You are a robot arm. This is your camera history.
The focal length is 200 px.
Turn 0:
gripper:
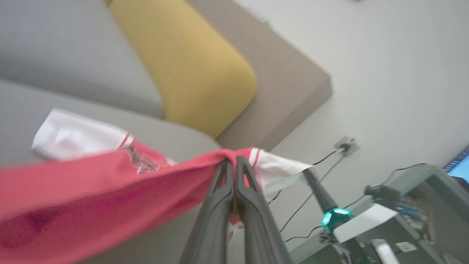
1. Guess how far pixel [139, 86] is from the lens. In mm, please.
about 808 millimeters
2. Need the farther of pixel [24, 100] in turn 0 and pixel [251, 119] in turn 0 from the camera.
pixel [251, 119] in turn 0
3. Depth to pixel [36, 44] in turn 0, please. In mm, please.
about 518 millimeters
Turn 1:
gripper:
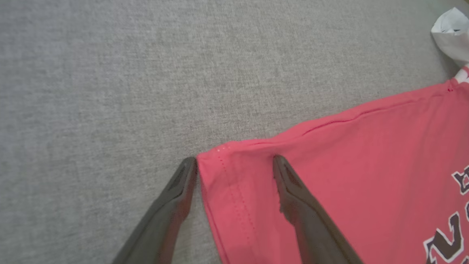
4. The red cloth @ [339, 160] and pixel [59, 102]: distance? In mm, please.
about 152 millimeters
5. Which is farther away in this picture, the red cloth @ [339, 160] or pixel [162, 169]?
the red cloth @ [339, 160]
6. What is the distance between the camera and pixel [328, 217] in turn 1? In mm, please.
about 69 millimeters
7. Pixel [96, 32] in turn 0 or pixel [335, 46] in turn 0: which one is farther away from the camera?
pixel [335, 46] in turn 0
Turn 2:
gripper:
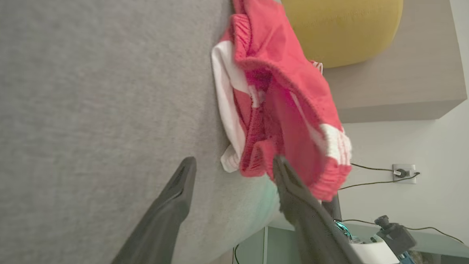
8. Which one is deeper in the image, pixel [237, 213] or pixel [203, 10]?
pixel [237, 213]
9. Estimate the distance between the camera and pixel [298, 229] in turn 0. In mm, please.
about 1008 millimeters
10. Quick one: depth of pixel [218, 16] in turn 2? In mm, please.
about 180 millimeters
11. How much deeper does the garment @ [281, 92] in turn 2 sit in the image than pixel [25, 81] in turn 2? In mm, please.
about 86 millimeters
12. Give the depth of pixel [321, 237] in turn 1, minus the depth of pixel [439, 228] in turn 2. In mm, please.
-698 millimeters
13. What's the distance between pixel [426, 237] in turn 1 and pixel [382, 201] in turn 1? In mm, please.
about 61 millimeters
